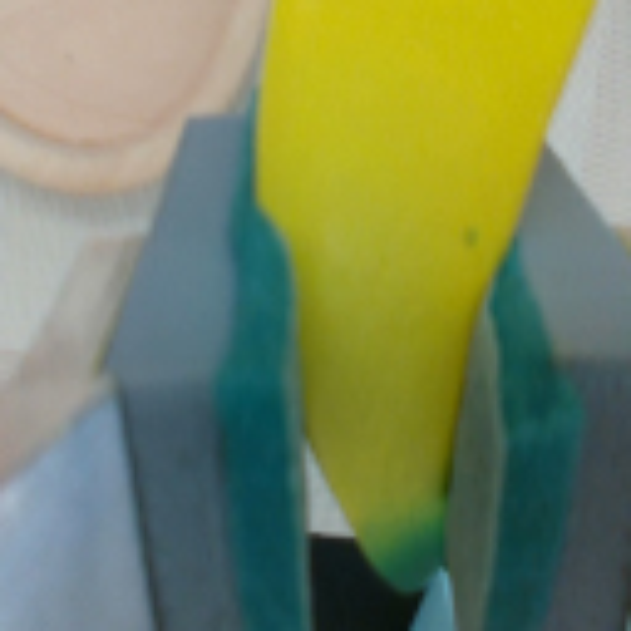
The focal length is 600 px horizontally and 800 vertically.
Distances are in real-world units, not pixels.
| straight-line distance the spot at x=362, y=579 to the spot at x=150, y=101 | 16.4 cm |
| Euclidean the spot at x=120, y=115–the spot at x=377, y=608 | 17.8 cm |
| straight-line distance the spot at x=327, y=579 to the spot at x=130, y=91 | 16.2 cm |
